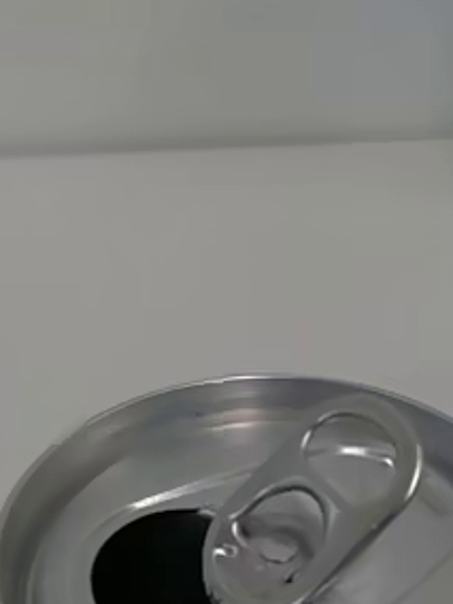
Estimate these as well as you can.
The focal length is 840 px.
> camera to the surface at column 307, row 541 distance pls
80 mm
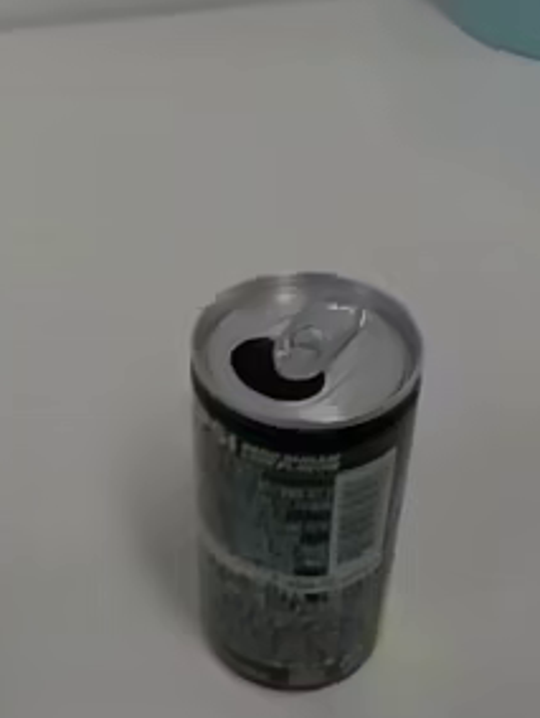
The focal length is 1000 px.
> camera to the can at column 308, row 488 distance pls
219 mm
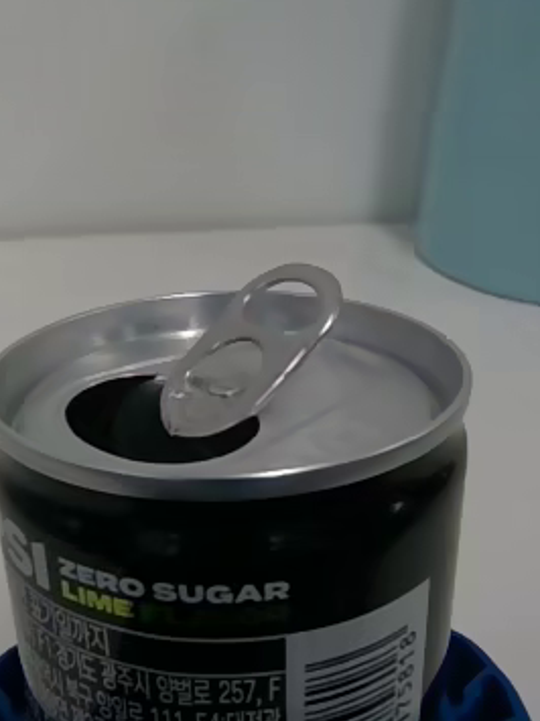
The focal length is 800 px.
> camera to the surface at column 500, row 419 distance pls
353 mm
